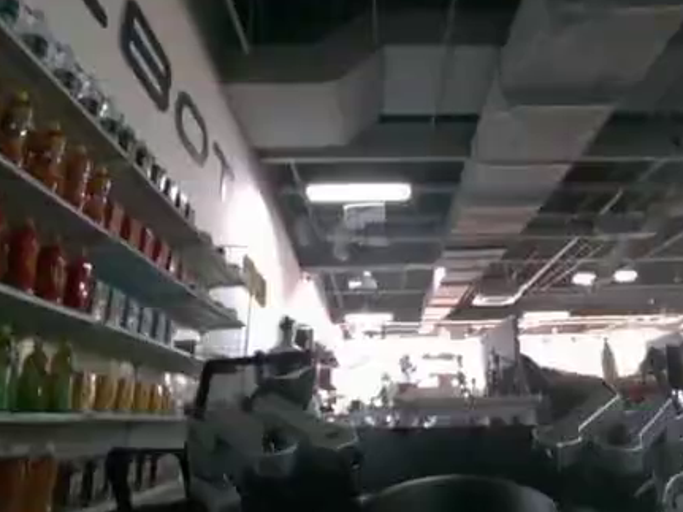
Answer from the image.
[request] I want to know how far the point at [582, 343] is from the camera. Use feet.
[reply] 7.3 ft
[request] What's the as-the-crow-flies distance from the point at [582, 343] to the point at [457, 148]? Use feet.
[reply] 4.0 ft
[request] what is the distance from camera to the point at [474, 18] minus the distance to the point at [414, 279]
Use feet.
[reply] -3.5 ft
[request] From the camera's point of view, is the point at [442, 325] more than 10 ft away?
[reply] no
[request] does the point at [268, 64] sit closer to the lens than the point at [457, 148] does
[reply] yes
